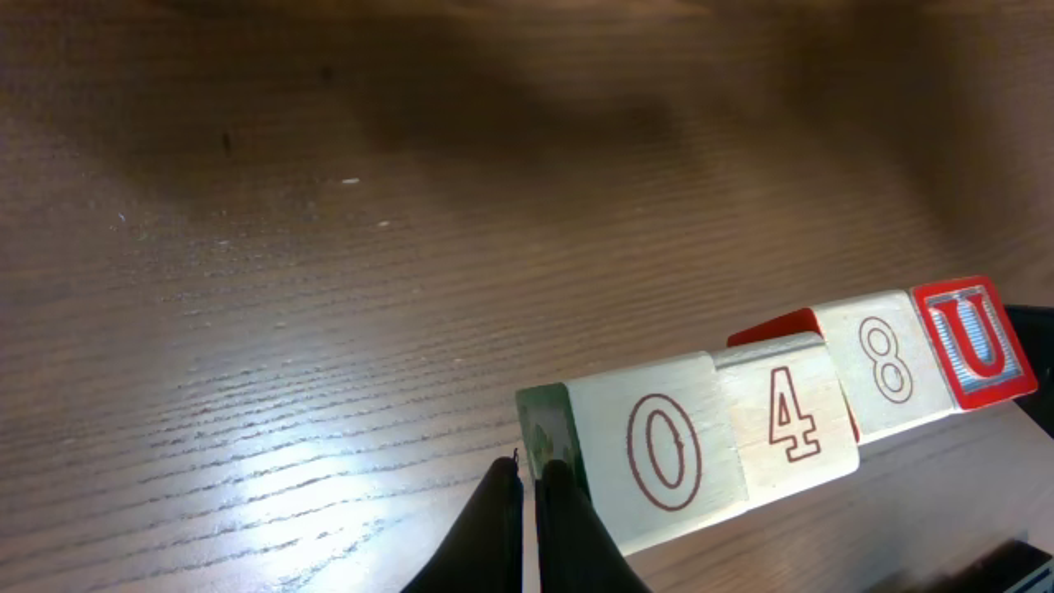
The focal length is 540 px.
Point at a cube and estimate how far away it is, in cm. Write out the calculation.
Position in the image: (868, 326)
Opposite edges: (819, 305), (864, 441)
Apparent span = √((864 − 819)² + (441 − 305)²) = 143 px
Real span ≈ 3.0 cm
Depth = focal length × real span ÷ apparent span = 540 × 3.0 ÷ 143 = 11.3 cm
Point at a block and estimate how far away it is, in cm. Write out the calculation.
Position in the image: (781, 389)
Opposite edges: (769, 342), (806, 487)
Apparent span = √((806 − 769)² + (487 − 342)²) = 150 px
Real span ≈ 2.9 cm
Depth = focal length × real span ÷ apparent span = 540 × 2.9 ÷ 150 = 10.4 cm
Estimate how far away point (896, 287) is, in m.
0.313
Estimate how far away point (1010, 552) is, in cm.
41.9
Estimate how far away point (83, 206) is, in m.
0.153
